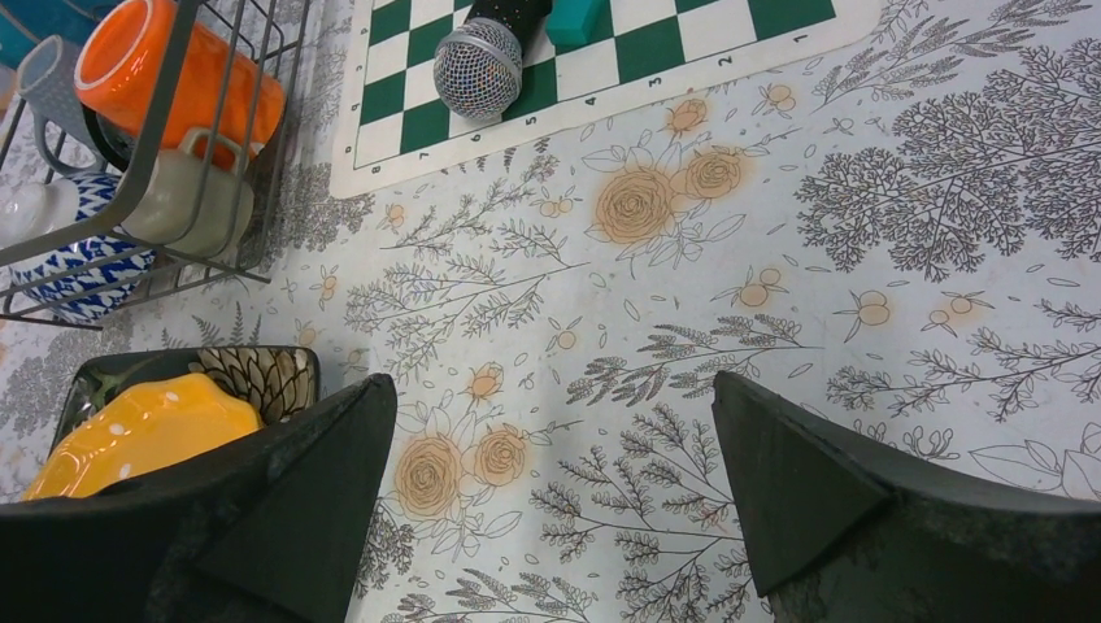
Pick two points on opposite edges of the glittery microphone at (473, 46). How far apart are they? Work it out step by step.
True size ≈ 4.3 cm
Edge pixels: (446, 36), (522, 64)
Size in the image = sqrt((522 - 446)^2 + (64 - 36)^2) = 81 px
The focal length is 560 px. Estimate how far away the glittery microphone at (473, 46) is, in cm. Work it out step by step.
Depth = focal length * true size / size in the image = 560 * 4.3 / 81 = 29.7 cm
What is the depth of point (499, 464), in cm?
27.0
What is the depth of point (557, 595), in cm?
24.0
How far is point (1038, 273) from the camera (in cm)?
21.0
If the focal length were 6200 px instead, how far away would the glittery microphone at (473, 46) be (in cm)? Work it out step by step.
Depth = focal length * true size / size in the image = 6200 * 4.3 / 81 = 329.1 cm
